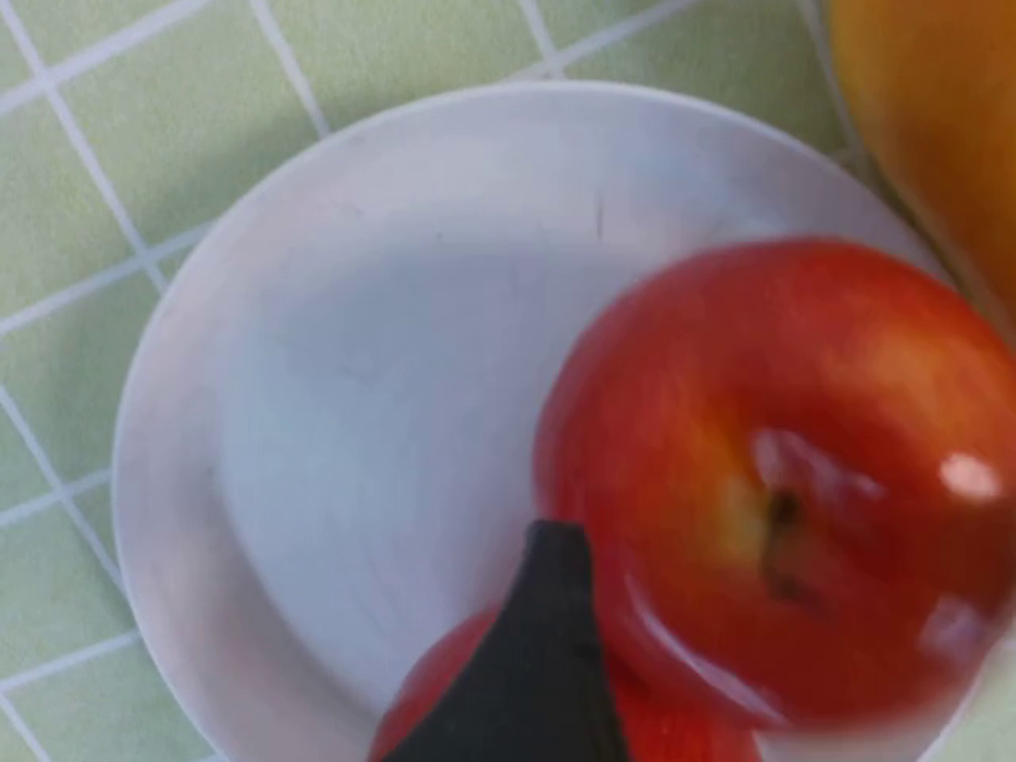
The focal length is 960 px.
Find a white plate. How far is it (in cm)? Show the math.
Location: (365, 399)
Endpoints: (135, 615), (742, 116)
Apparent span = √((742 − 135)² + (615 − 116)²) = 786 px
Actual span ≈ 16.6 cm
Distance from the camera = focal length × actual span / apparent span = 960 × 16.6 / 786 = 20.3 cm
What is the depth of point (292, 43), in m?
0.198
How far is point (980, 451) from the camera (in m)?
0.139
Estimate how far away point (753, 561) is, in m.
0.149
